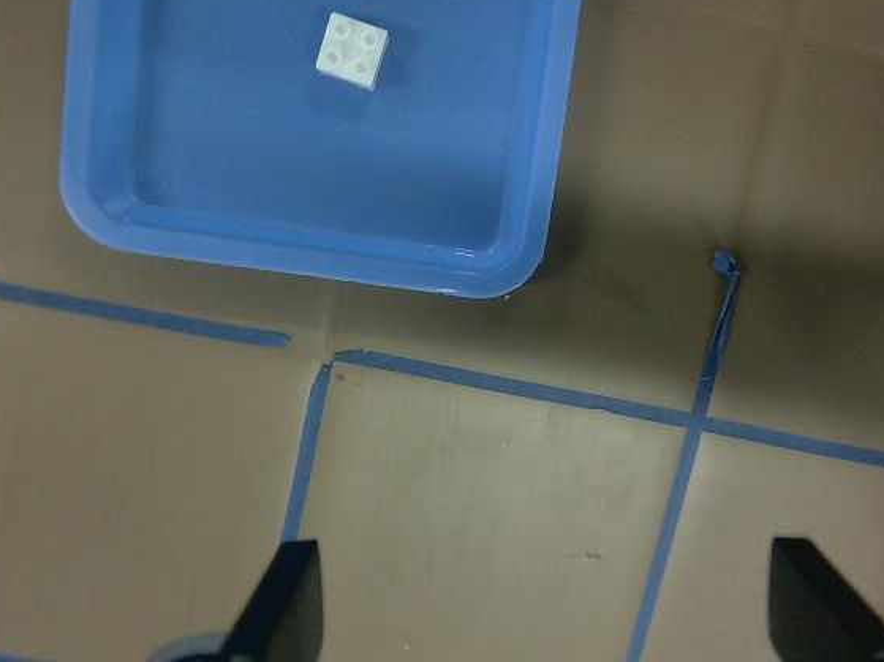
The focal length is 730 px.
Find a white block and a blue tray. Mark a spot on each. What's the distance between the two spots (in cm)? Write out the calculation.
White block: pixel (351, 52), depth ≈ 40.5 cm
Blue tray: pixel (211, 149), depth ≈ 42.4 cm
Gap across the image ≈ 9.9 cm
Depth gap = 42.4 - 40.5 = 1.9 cm
Straight-line distance = √(gap across the image² + depth gap²) = √(9.9² + 1.9²) = 10.1 cm
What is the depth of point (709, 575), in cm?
48.8
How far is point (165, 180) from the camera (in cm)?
42.4
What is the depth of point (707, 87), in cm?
44.4
